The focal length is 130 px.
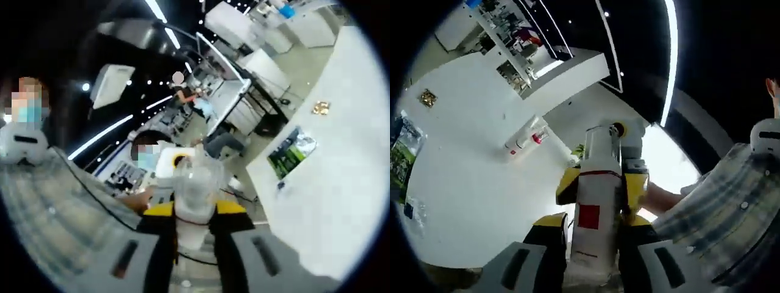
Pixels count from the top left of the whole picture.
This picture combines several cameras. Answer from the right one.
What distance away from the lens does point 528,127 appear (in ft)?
1.17

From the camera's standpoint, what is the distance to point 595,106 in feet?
10.80

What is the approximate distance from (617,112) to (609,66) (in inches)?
50.64

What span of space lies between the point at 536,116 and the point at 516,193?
0.24m

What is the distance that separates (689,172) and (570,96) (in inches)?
129.35

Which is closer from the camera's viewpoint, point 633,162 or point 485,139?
point 633,162

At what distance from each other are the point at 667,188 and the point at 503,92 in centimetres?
289.7

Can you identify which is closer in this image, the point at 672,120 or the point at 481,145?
the point at 481,145

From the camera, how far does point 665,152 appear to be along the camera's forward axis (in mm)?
2482

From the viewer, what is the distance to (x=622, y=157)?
18.7 centimetres

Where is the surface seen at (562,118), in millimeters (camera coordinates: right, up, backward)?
(-776, 965, -3373)

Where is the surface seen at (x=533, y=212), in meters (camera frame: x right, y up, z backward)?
(-0.176, -0.181, -0.340)

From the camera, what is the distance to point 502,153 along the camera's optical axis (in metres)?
0.36

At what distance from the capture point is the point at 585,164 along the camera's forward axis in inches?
3.91

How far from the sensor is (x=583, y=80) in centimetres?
268.2

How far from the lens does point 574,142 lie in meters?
3.04

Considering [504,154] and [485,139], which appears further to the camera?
[504,154]
